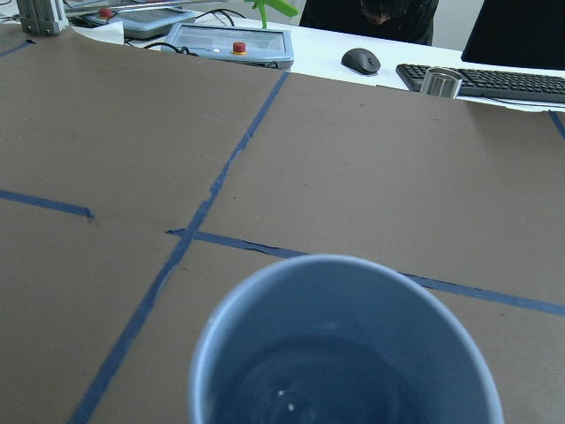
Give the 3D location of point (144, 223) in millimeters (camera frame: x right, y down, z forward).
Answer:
(-114, 11, 336)

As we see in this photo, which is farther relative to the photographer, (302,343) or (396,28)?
(396,28)

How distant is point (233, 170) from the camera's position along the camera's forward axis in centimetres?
41.0

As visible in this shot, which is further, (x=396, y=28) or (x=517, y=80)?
(x=396, y=28)

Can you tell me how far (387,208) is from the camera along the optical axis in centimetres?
38.4

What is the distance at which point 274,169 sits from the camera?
1.373ft

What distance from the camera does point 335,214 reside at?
0.370 meters

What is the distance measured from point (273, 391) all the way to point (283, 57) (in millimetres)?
824

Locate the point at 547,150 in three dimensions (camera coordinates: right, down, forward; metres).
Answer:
(0.331, -0.075, 0.511)

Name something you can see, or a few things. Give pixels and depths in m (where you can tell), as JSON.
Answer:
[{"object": "water", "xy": [300, 389]}, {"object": "cup", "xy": [345, 291]}, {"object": "mouse", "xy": [360, 61], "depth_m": 0.964}, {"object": "keyboard", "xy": [494, 81], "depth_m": 0.945}]

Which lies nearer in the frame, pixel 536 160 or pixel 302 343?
pixel 302 343

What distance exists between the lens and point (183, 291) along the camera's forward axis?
0.933 ft

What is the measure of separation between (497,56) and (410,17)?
76.8 cm

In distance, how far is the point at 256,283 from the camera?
18.3 cm

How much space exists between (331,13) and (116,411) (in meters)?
1.395

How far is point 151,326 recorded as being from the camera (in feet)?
0.855

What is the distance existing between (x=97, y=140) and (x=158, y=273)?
21.0 centimetres

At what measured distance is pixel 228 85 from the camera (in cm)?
57.8
